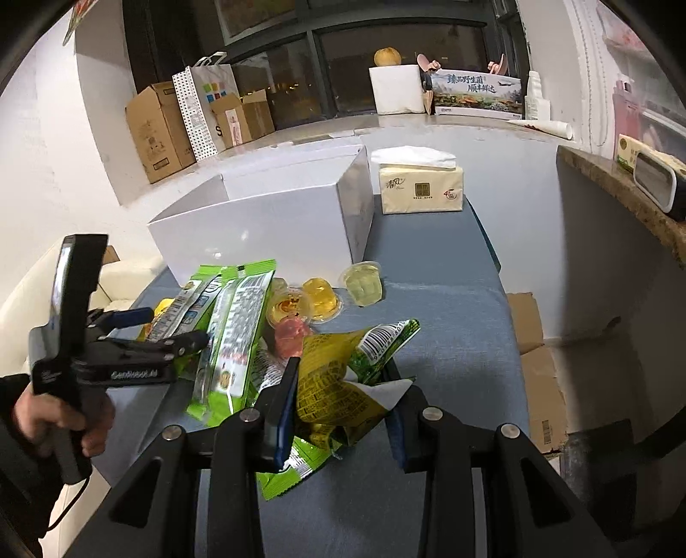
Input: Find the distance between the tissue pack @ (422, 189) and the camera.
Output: roughly 14.6 in
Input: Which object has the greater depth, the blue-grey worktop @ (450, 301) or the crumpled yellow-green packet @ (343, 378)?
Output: the blue-grey worktop
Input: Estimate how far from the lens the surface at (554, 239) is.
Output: roughly 19.9 in
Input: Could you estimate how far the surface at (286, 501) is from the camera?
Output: roughly 5.6 in
